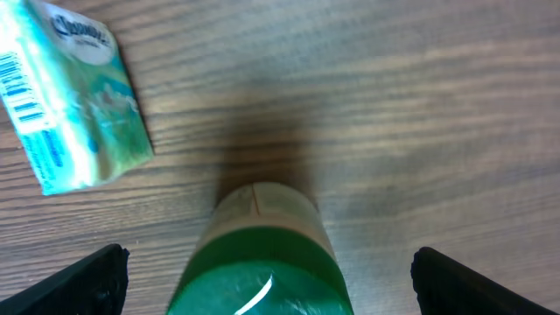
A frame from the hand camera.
Input: Sideways distance, fingertips to the small teal packet, in millimetres?
Output: 82 left
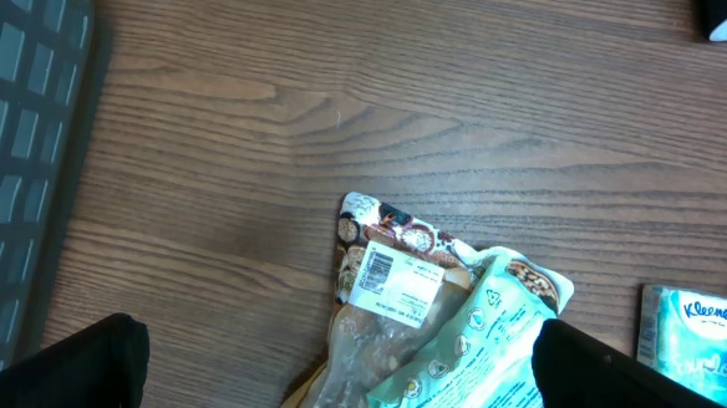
Input: Sideways distance, fingertips to the teal box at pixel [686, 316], in millimetres?
Output: 215 right
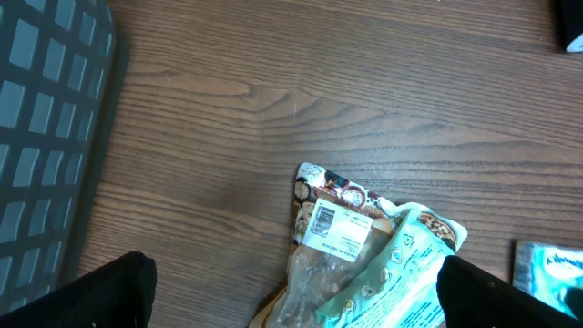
Input: Sideways distance, fingertips to the grey basket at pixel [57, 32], in millimetres?
Output: 152 left
